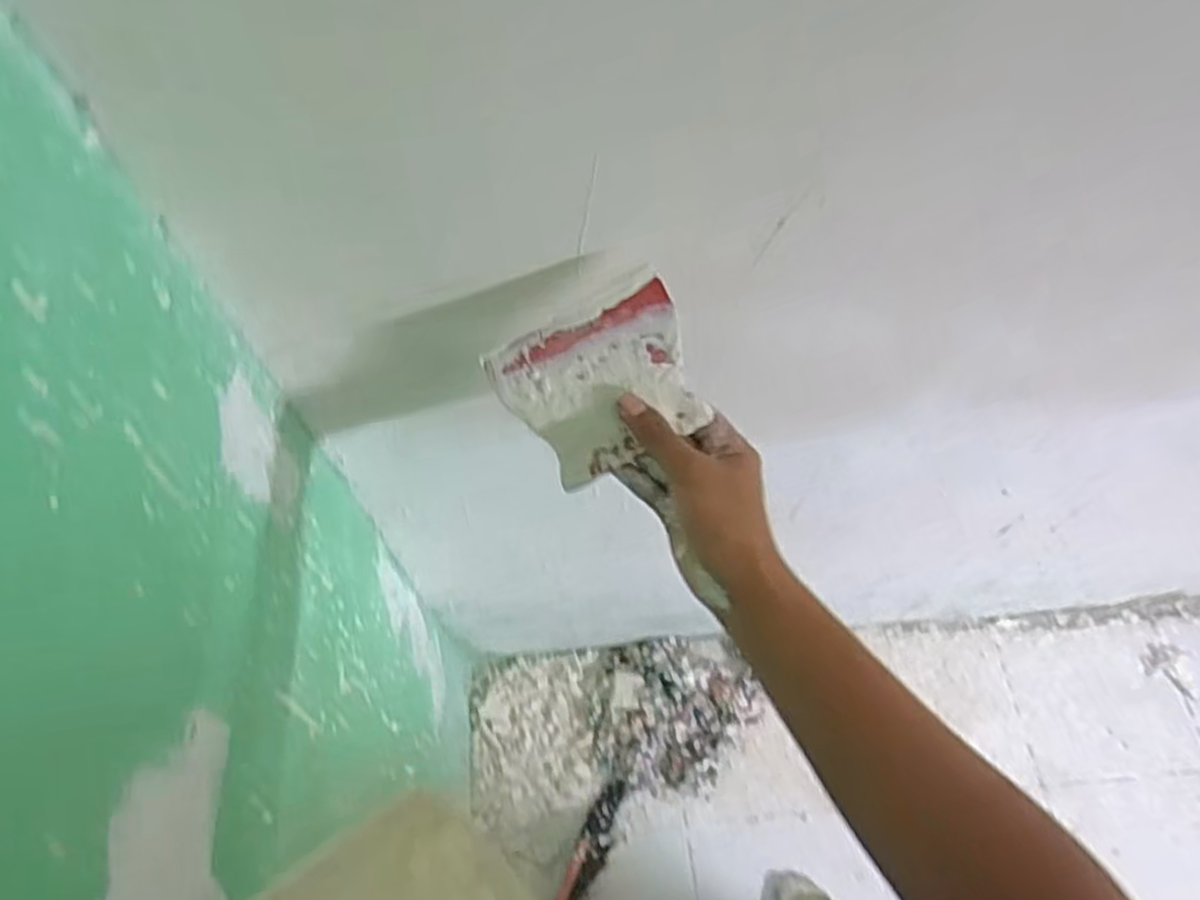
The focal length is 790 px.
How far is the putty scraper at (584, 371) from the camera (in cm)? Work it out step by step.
Edge pixels: (497, 398), (676, 311)
Physical span: about 12.5 cm
Apparent span = sqrt((676 - 497)^2 + (398 - 311)^2) = 199 px
Distance from the camera = focal length * physical span / apparent span = 790 * 12.5 / 199 = 49.6 cm
